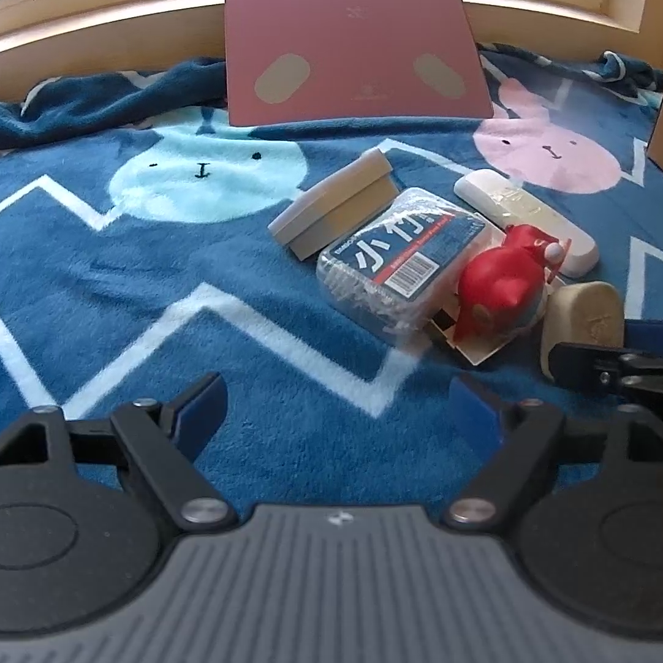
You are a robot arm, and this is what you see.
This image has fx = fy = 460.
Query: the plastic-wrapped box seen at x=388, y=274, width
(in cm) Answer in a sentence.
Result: The width of the plastic-wrapped box seen at x=388, y=274 is 5.6 centimetres.
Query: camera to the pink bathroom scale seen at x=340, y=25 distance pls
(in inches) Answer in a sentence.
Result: The pink bathroom scale seen at x=340, y=25 has a depth from the camera of 16.1 inches.
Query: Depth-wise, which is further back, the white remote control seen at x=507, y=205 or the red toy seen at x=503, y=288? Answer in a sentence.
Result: In this photo, of the white remote control seen at x=507, y=205 and the red toy seen at x=503, y=288, the more distant one is the white remote control.
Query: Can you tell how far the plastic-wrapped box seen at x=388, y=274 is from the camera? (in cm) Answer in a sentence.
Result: The distance between the lens and the plastic-wrapped box seen at x=388, y=274 is 20.7 centimetres.
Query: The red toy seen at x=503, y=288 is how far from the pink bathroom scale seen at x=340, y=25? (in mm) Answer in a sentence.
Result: The pink bathroom scale seen at x=340, y=25 and the red toy seen at x=503, y=288 sit about 336 millimetres from each other.
